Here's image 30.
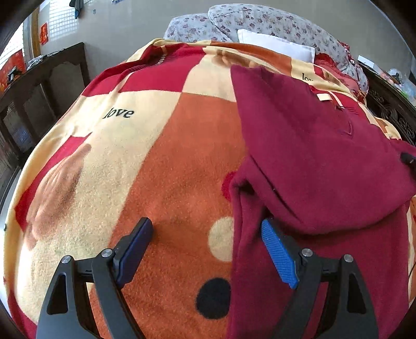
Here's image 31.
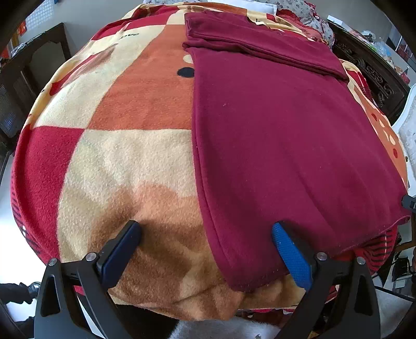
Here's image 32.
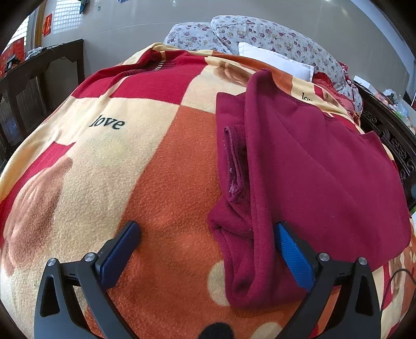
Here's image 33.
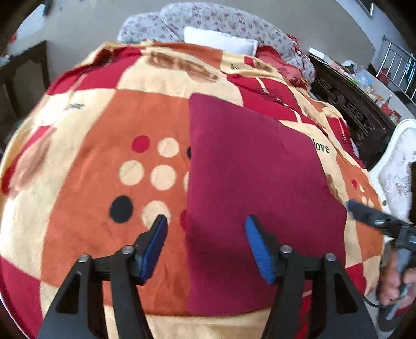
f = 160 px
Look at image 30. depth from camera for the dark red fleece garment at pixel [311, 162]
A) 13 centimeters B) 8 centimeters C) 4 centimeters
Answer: A
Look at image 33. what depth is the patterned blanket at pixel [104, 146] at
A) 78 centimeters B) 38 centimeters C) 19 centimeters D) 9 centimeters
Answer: C
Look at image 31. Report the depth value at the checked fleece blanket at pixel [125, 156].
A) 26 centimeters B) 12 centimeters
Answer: B
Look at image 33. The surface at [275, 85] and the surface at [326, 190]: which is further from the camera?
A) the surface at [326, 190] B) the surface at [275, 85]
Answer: B
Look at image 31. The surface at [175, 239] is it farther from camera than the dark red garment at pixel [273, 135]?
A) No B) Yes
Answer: A
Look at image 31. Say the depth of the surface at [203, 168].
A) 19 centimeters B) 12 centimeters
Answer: B
